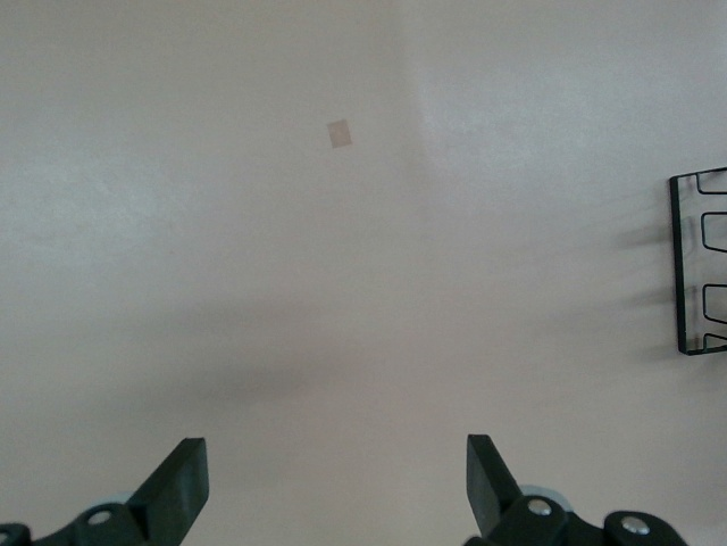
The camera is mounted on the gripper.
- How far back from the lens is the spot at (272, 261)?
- 54.6 cm
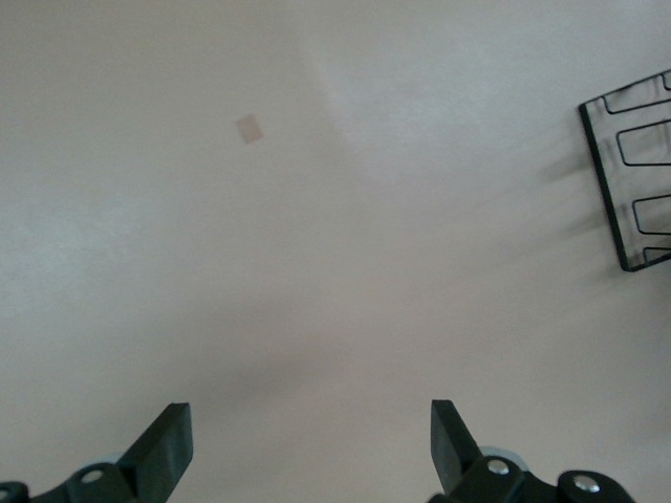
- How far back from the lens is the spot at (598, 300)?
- 53.3 cm
